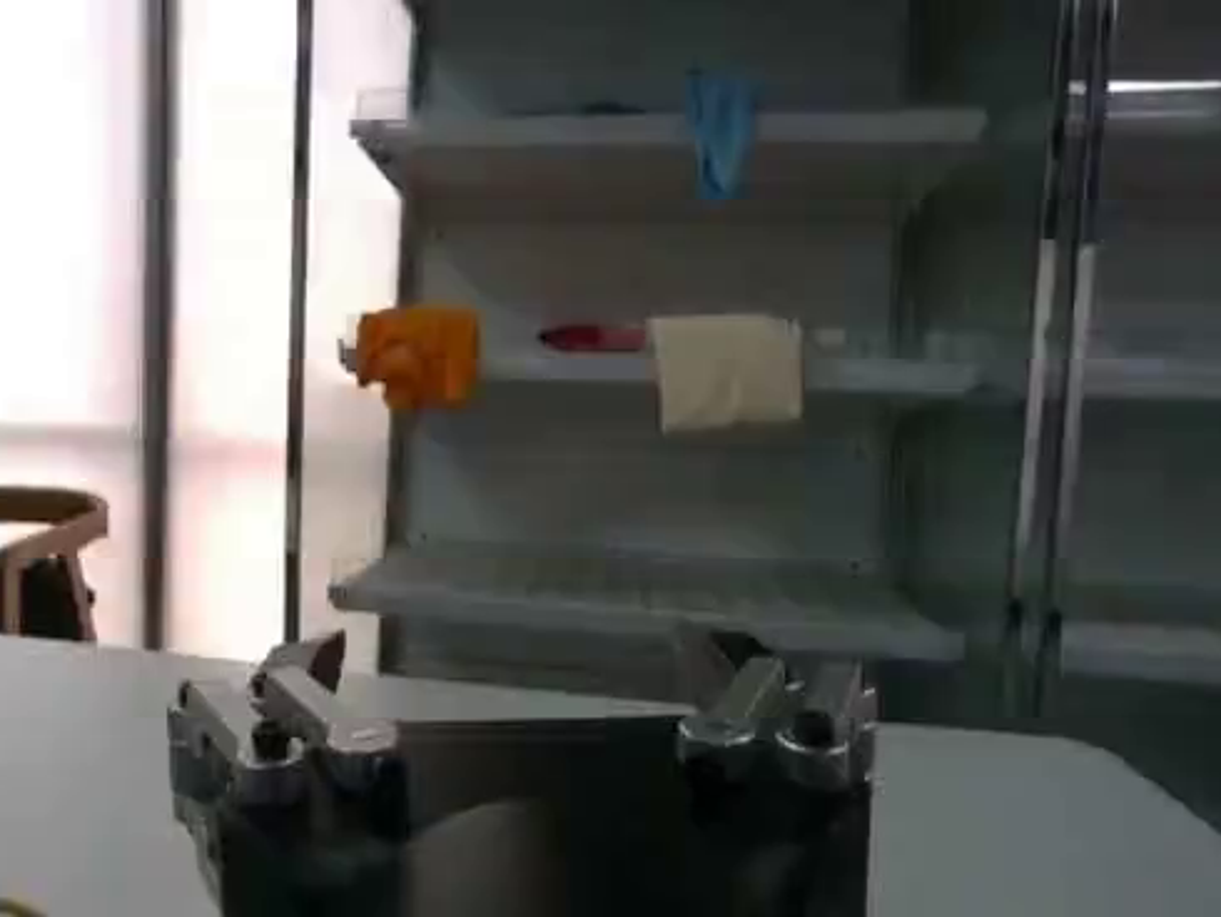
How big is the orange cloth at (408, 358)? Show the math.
Real span: about 17.9 cm
Edge pixels: (357, 358), (477, 358)
Apparent span = 477 - 357 = 120 px
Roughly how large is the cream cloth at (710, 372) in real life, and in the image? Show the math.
Real span: about 19.3 cm
Edge pixels: (655, 374), (799, 369)
Apparent span = sqrt((799 - 655)^2 + (374 - 369)^2) = 144 px
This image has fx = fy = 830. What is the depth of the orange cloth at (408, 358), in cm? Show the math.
Depth = focal length * real span / apparent span = 830 * 17.9 / 120 = 123.8 cm
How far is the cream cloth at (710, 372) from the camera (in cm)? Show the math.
Depth = focal length * real span / apparent span = 830 * 19.3 / 144 = 111.2 cm
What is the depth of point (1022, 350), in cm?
99.0
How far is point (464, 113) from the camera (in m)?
1.58
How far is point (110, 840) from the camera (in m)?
0.43
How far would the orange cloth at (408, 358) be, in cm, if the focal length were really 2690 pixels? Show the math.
Depth = focal length * real span / apparent span = 2690 * 17.9 / 120 = 401.3 cm
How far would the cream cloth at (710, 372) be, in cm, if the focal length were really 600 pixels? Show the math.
Depth = focal length * real span / apparent span = 600 * 19.3 / 144 = 80.4 cm
